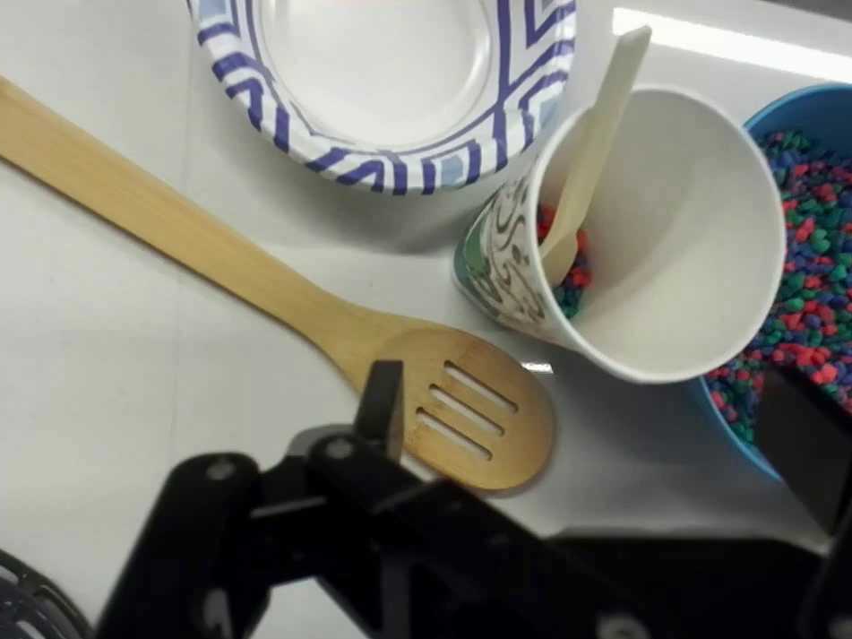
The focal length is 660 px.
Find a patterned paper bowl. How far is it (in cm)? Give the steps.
Location: (401, 90)
Endpoints: (230, 97), (557, 97)
Size in the image = 557 - 230 = 327 px
Physical size ~ 12.6 cm
Depth = focal length * physical size / size in the image = 660 * 12.6 / 327 = 25.4 cm
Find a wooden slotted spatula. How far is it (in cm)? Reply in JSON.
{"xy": [505, 418], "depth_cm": 29.3}
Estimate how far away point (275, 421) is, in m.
0.27
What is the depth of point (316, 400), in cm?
27.2
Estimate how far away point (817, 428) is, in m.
0.13
